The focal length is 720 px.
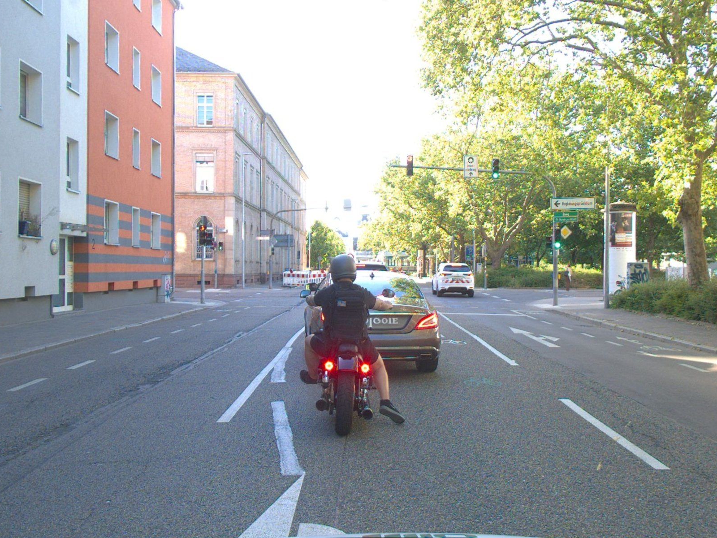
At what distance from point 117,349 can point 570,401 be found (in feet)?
29.9

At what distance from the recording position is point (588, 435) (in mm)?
6681

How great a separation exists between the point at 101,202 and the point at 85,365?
1246cm

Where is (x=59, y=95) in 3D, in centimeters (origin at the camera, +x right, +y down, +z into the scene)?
(-811, -448, 1987)

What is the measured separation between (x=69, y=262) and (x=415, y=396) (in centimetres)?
1619

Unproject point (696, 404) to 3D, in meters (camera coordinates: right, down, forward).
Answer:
(3.94, 1.51, 8.32)

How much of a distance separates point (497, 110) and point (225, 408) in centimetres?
1782

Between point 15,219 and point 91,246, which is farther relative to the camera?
point 91,246

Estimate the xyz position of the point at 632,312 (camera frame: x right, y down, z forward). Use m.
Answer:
(8.97, 1.36, 23.40)

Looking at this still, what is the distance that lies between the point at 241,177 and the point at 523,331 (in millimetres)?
36639

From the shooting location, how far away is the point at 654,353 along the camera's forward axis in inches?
534

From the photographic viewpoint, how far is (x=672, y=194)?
69.0 ft

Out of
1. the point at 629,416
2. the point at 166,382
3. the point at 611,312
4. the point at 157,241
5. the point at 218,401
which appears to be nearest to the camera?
the point at 629,416

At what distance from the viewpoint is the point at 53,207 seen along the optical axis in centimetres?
1955

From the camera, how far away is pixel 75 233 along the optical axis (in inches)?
835

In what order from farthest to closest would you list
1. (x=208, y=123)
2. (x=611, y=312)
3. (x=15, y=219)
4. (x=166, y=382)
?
(x=208, y=123) > (x=611, y=312) > (x=15, y=219) > (x=166, y=382)

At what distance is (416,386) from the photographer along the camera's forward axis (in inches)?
366

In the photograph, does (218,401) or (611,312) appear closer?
(218,401)

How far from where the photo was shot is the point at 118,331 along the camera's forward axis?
1791cm

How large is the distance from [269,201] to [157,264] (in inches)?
1382

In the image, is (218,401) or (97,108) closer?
(218,401)

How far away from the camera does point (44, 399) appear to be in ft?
28.9

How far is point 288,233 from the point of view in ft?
257
